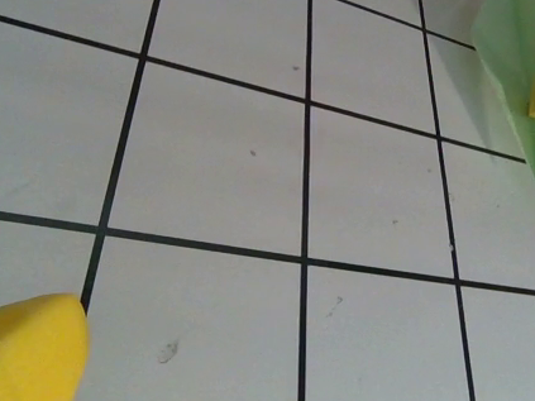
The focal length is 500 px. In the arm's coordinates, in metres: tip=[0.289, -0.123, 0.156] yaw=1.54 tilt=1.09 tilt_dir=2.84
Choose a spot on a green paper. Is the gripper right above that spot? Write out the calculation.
Green paper: pixel (528, 18)
Going straight down, the gripper lands at: (166, 392)
Offset right in the image ≈ 0.236 m
Offset up in the image ≈ 0.283 m
Image right, in the arm's axes = (cos(yaw), sin(yaw)) = (cos(1.54), sin(1.54)) = (0.031, 1.000)
Image up, in the arm's axes = (-sin(yaw), cos(yaw)) = (-1.000, 0.031)
Move = offset right * image right + offset up * image up = 0.236 * (0.031, 1.000) + 0.283 * (-1.000, 0.031) = (-0.276, 0.245) m
Target = tip + move = (0.289, -0.123) + (-0.276, 0.245) = (0.013, 0.122) m
Length of the move = sqrt((-0.276)^2 + 0.245^2) = 0.369 m
Lined up (within 0.02 m)? 0.369 >= 0.02, so no
